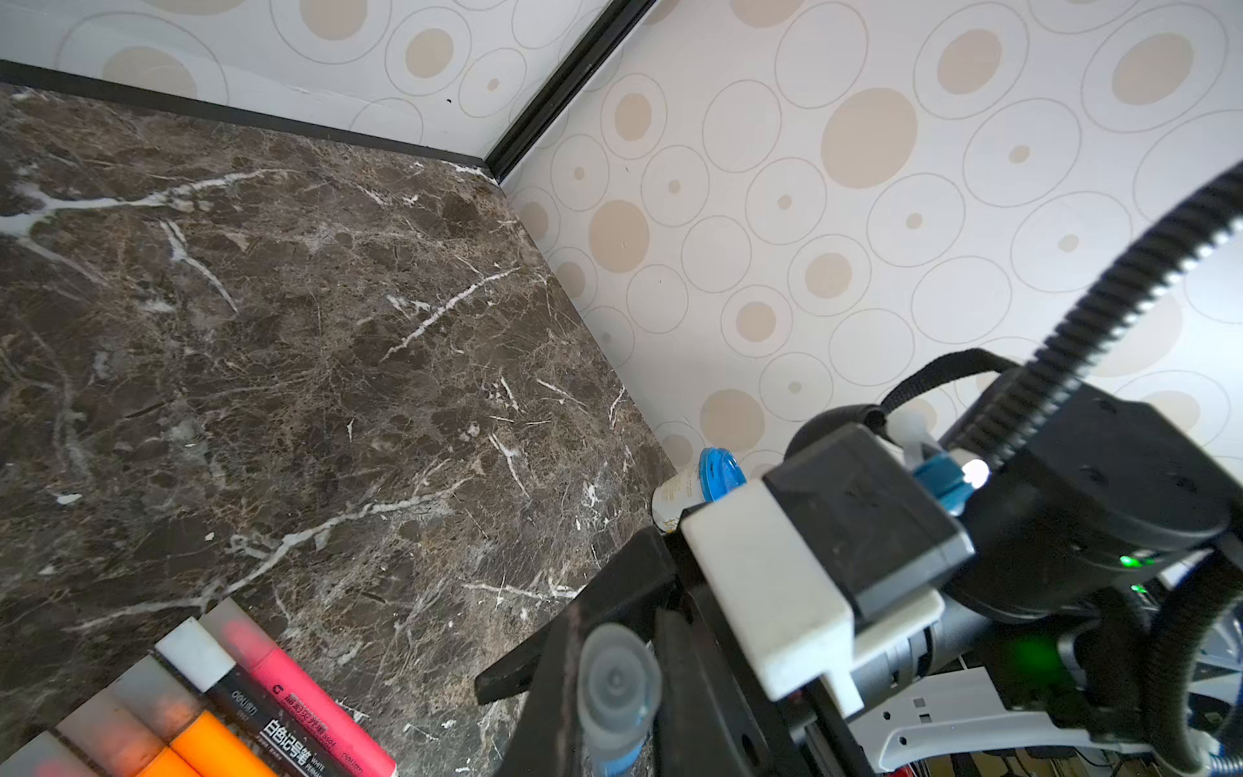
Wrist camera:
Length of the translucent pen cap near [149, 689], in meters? 0.036 m
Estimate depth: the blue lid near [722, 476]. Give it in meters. 0.539 m
